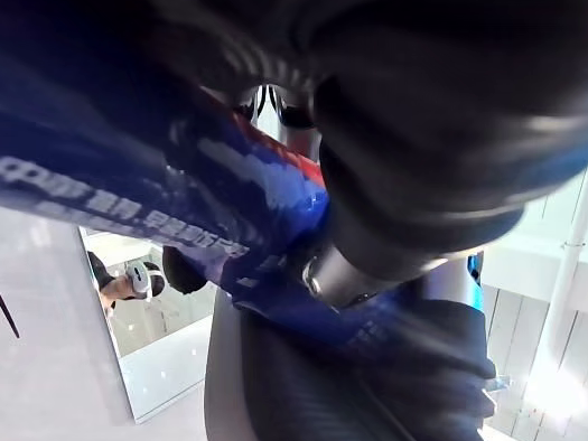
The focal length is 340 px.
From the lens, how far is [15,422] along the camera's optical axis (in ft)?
1.65

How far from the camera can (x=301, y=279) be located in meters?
0.11

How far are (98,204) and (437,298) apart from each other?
0.366ft

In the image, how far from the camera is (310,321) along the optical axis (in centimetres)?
11.1

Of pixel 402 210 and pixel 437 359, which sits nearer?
pixel 402 210

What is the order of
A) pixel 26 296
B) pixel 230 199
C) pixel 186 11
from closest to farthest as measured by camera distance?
pixel 186 11
pixel 230 199
pixel 26 296

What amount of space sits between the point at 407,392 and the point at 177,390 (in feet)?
2.56

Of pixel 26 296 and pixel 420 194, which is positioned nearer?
pixel 420 194

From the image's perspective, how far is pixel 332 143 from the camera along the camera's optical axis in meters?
0.07

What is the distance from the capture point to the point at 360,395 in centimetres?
10.7

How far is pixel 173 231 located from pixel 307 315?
2.07 inches

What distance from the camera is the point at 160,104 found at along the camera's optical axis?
0.07m

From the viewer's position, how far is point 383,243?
0.243 feet

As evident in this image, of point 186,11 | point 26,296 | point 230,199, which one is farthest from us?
point 26,296

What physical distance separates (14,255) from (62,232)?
6.9 centimetres

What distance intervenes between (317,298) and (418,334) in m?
0.04

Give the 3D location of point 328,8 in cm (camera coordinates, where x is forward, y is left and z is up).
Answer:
(5.1, -0.5, 3.0)

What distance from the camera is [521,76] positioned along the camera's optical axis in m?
0.05

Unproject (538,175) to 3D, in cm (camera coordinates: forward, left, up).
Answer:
(6.0, -4.1, 0.8)

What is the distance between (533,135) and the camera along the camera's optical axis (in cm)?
5.3

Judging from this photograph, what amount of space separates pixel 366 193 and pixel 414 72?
24 mm

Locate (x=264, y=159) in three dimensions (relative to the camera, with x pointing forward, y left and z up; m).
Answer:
(0.097, 0.008, 0.017)

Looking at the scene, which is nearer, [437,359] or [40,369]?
[437,359]
